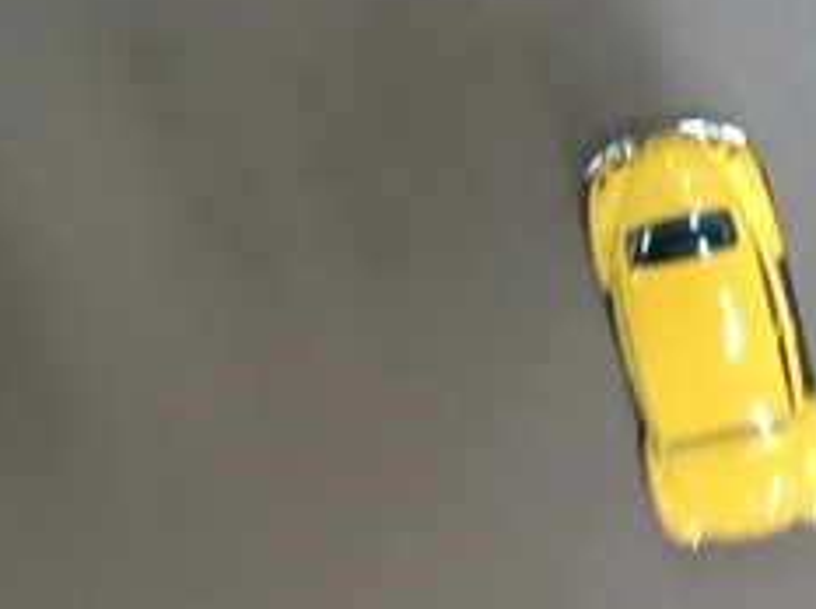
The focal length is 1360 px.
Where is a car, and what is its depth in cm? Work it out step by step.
Pixel: (709, 337)
Endpoints: (657, 131), (759, 538)
Apparent size = √((759 − 657)² + (538 − 131)²) = 420 px
True size ≈ 10.5 cm
Distance = focal length × true size ÷ apparent size = 1360 × 10.5 ÷ 420 = 34.0 cm
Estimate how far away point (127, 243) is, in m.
0.361
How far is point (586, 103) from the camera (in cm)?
34.3
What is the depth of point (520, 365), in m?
0.360
